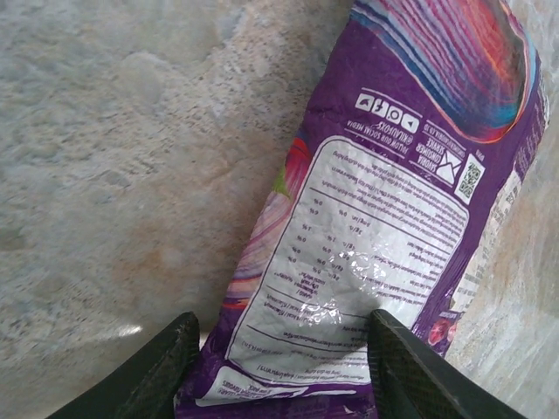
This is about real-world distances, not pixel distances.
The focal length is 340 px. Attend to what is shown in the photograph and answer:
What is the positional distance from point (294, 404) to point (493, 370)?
0.709 ft

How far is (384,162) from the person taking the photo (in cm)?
8.2

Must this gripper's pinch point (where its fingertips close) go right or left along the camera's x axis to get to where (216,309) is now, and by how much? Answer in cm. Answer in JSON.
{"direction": "left", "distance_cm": 2.0}

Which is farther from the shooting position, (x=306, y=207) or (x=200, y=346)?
(x=200, y=346)

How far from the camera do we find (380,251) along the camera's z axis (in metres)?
0.088

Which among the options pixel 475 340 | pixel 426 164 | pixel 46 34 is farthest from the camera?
pixel 475 340

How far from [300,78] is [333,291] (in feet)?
0.195

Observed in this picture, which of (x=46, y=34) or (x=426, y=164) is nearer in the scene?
(x=46, y=34)

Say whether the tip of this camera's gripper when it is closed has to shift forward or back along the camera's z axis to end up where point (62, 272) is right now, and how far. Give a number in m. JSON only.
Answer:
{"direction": "back", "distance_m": 0.020}

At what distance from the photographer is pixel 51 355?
0.079 metres

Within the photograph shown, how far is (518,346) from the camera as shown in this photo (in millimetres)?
259

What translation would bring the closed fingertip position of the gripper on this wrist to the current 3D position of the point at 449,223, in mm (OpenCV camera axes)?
(48, -29, 2)

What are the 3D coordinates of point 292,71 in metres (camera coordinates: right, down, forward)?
(0.004, -0.039, 0.095)

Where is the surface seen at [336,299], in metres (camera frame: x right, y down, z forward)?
(0.015, 0.023, 0.087)

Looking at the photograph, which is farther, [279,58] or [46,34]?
[279,58]

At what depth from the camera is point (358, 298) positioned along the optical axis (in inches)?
3.52

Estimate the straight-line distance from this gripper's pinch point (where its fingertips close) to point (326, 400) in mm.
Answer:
30

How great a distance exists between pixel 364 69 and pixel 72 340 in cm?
9.4

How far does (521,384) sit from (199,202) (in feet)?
1.102

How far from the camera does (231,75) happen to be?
3.38 inches

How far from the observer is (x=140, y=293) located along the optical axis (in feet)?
0.284

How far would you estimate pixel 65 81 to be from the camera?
0.068 meters

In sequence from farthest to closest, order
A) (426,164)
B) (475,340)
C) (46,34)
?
(475,340)
(426,164)
(46,34)

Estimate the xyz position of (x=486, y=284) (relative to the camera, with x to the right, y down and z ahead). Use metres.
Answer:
(0.123, 0.043, 0.200)

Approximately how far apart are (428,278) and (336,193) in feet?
0.145

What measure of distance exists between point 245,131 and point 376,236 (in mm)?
44

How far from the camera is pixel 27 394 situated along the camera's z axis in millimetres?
78
